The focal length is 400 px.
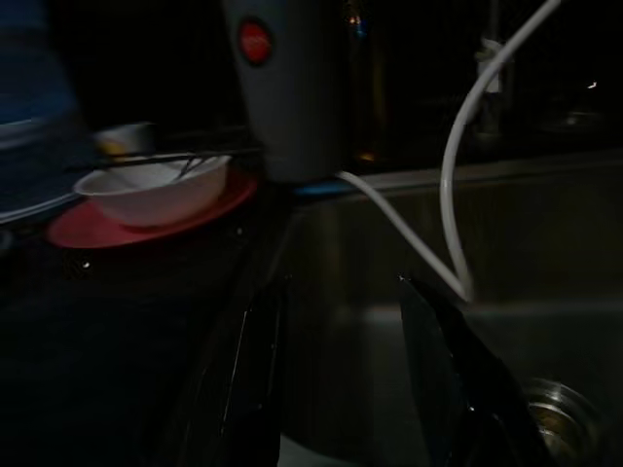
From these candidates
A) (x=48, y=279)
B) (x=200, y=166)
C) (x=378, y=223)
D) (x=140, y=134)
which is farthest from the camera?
(x=140, y=134)

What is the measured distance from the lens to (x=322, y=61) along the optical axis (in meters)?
0.435

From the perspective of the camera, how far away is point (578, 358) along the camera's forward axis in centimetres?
47.2

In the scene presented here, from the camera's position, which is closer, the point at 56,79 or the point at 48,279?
the point at 48,279

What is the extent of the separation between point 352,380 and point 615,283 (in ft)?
1.210

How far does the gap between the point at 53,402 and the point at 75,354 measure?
0.126 ft

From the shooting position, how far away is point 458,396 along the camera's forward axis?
0.227 feet

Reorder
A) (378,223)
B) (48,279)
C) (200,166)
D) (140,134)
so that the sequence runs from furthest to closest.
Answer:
(140,134) > (378,223) > (200,166) > (48,279)

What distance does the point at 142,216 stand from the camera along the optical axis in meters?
0.372

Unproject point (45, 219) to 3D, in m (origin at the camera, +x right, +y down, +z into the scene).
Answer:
(-0.338, -0.006, 0.496)

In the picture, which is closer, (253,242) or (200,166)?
(253,242)

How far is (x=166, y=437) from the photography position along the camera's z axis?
7.12 inches

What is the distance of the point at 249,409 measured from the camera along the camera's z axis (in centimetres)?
6.6

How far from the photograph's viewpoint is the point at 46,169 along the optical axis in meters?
0.507

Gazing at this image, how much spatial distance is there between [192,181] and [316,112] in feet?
0.559

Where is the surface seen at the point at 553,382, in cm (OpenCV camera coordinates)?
(27.8, 18.2, 44.3)

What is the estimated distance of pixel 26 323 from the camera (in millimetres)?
276

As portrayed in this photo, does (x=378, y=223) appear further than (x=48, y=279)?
Yes

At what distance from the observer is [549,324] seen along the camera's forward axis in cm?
51.1

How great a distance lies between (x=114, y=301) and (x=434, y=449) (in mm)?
271

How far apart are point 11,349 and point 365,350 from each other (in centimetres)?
38.2

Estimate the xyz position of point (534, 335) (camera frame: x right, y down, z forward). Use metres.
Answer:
(0.291, 0.144, 0.503)

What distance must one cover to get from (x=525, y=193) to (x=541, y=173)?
0.101 ft
